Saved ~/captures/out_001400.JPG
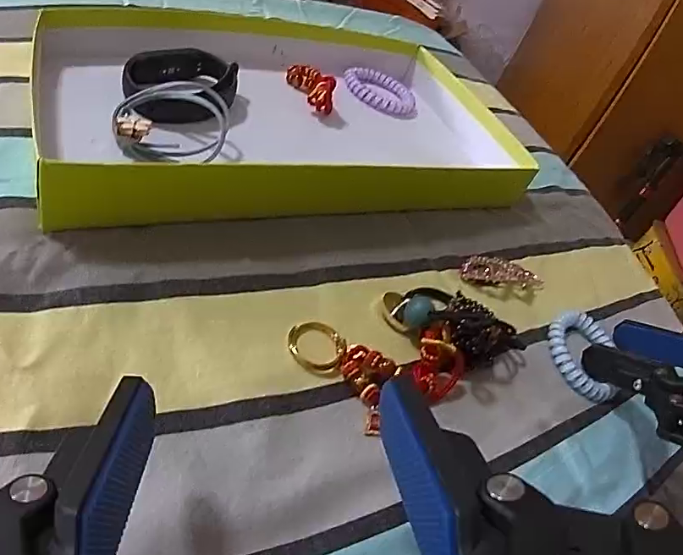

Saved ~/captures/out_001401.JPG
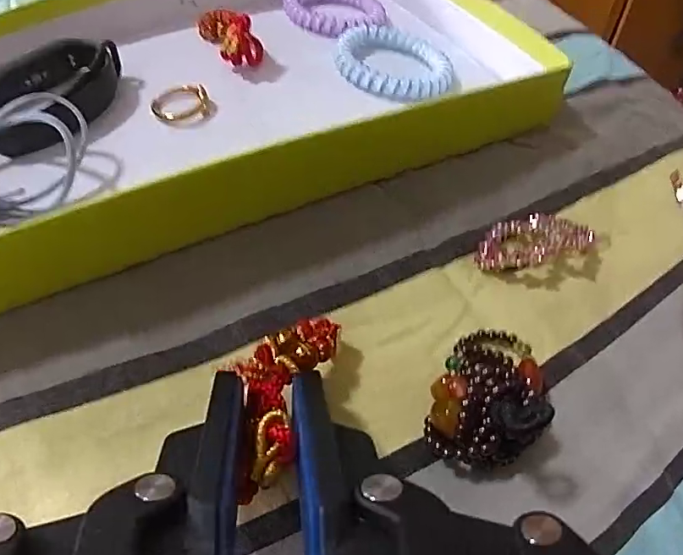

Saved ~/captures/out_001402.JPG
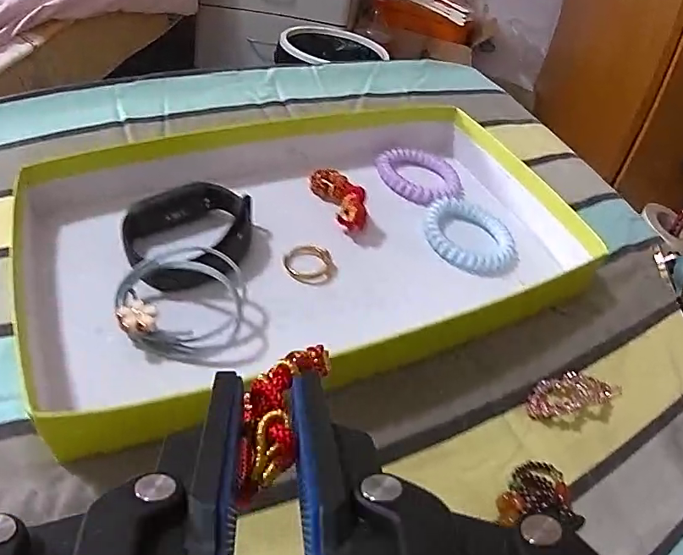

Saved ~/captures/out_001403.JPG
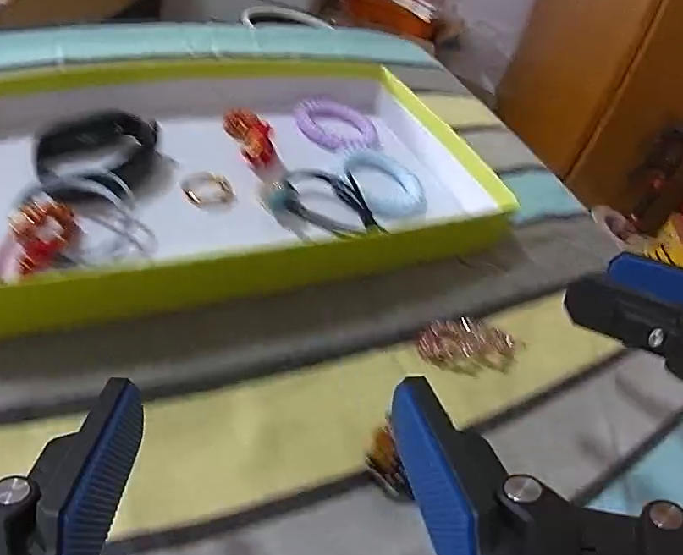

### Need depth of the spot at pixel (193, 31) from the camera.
Around 0.369 m

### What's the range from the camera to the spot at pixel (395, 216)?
Around 0.277 m

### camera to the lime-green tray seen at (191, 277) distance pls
Around 0.184 m

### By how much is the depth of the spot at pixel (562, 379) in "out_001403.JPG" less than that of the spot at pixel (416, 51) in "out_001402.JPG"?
1.119 m

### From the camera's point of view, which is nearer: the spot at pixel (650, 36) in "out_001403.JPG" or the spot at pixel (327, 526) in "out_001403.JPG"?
The spot at pixel (327, 526) in "out_001403.JPG"

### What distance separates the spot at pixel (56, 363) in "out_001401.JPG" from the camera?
Around 0.127 m

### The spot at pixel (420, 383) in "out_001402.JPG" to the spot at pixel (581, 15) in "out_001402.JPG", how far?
Around 1.395 m

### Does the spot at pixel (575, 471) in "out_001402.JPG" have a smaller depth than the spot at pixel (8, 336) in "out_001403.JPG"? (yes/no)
No

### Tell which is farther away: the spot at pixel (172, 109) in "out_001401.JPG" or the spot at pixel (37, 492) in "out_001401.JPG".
The spot at pixel (172, 109) in "out_001401.JPG"

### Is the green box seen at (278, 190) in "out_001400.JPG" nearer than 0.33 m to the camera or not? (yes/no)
Yes

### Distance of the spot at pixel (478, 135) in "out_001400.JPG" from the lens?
Around 0.345 m

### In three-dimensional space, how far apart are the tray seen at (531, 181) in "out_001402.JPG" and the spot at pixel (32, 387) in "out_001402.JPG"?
Around 0.282 m

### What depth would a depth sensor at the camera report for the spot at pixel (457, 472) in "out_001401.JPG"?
Around 0.127 m

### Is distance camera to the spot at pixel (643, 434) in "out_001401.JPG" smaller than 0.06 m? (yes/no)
No

